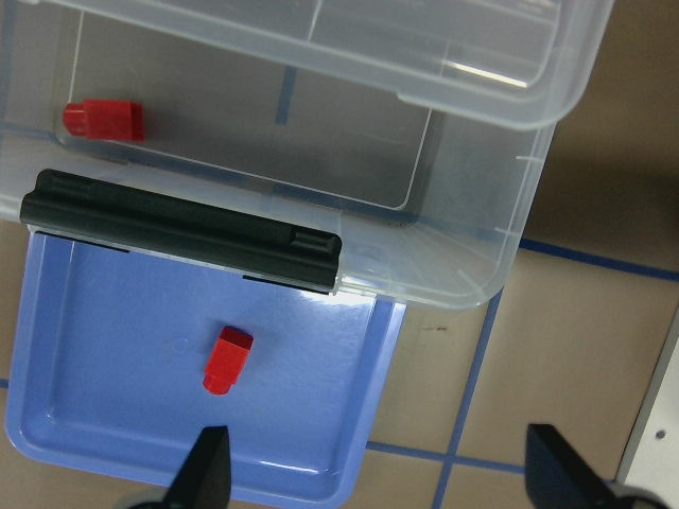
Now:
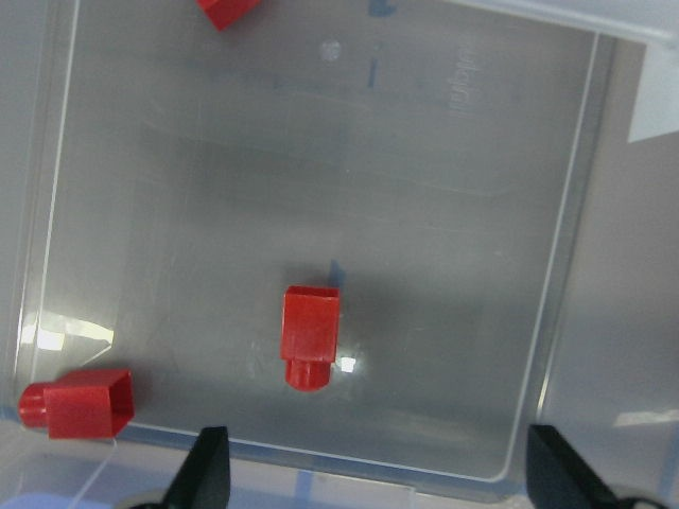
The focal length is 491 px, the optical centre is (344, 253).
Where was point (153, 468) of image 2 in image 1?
[157, 179]
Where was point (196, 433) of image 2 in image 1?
[189, 159]
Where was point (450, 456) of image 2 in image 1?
[368, 191]
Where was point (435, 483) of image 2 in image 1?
[356, 209]
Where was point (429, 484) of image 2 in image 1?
[352, 209]
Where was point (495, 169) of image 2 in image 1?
out of view
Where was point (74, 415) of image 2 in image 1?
[105, 121]
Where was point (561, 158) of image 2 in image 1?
out of view
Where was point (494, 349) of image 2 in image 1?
[404, 115]
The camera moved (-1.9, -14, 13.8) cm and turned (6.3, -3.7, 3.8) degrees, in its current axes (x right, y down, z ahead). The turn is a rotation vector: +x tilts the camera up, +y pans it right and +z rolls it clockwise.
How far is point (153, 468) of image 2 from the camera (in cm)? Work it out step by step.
In image 1: (157, 179)
Lens distortion: small
Without the rotation = (157, 179) rotated by (-6.3, 3.7, -3.8) degrees = (191, 246)
Disparity in y = 246 - 468 = -222 px
Pixels from centre = 246 - 253 = -7 px
Depth = (focal length * move down - pixels from centre * move ahead) / disparity = (491 * (-14) - (-7) * 13.8) / (-222) = (-6874 - (-96.6)) / (-222) = -6777.4 / (-222) = 30.5 cm
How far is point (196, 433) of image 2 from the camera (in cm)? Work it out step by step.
In image 1: (189, 159)
Lens distortion: small
Without the rotation = (189, 159) rotated by (-6.3, 3.7, -3.8) degrees = (221, 224)
Disparity in y = 224 - 433 = -209 px
Pixels from centre = 224 - 253 = -29 px
Depth = (focal length * move down - pixels from centre * move ahead) / disparity = (491 * (-14) - (-29) * 13.8) / (-209) = (-6874 - (-400.2)) / (-209) = -6473.8 / (-209) = 31.0 cm
